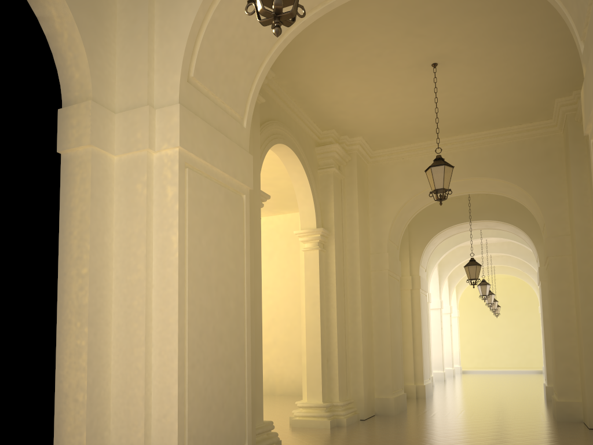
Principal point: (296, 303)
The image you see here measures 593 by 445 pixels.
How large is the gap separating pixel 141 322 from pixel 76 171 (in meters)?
1.58

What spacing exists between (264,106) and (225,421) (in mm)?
6164

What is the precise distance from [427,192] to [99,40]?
30.8 feet

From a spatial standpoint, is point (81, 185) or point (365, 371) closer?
point (81, 185)

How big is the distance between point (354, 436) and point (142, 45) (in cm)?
722

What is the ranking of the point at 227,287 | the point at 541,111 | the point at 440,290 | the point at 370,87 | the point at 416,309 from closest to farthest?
1. the point at 227,287
2. the point at 370,87
3. the point at 541,111
4. the point at 416,309
5. the point at 440,290

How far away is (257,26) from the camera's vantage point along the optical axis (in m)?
5.61

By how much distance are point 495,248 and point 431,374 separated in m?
7.45

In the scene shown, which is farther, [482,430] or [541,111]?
[541,111]

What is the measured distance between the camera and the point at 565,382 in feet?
35.7

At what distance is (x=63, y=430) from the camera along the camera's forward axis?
4.66 metres

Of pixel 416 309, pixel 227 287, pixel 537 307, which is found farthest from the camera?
pixel 537 307

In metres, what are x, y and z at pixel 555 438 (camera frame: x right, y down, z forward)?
(4.54, 2.36, 8.88)

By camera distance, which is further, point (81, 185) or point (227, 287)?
point (227, 287)

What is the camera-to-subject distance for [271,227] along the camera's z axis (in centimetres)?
1915

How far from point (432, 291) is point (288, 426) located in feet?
54.2

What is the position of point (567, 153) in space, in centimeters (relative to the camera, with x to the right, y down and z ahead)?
(569, -315, 1063)

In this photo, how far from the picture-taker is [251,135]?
734 centimetres

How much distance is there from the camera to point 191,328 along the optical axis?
4.91 metres

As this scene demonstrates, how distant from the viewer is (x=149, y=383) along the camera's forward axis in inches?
188

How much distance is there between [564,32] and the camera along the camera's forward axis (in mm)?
8100

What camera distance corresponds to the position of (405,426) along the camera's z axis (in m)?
10.5

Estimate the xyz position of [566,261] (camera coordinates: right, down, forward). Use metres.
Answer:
(5.89, -0.92, 11.06)
